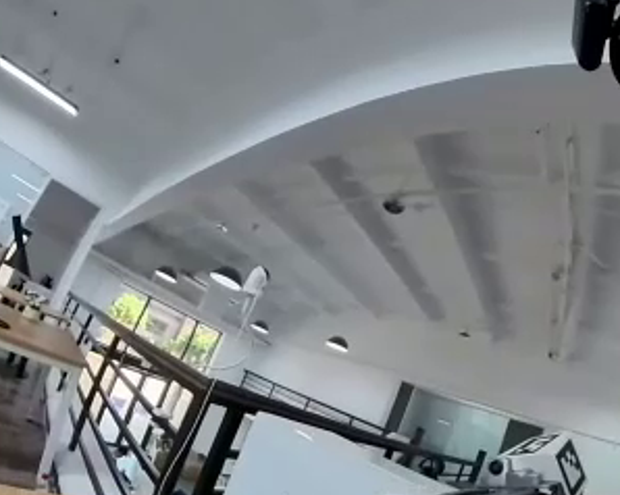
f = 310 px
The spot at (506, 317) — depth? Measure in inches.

The camera is separated from the spot at (506, 317) by 189.0 in.

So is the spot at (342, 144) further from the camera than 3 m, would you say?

Nope

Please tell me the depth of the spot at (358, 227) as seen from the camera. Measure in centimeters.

The spot at (358, 227) appears at a camera distance of 473.4 cm.

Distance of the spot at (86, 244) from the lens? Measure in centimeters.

The spot at (86, 244) appears at a camera distance of 427.2 cm.

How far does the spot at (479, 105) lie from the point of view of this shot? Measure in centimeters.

The camera is separated from the spot at (479, 105) by 101.2 cm.

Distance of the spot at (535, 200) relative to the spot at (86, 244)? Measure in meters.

A straight line from the spot at (86, 244) to the spot at (535, 200) would be 5.698 m long.

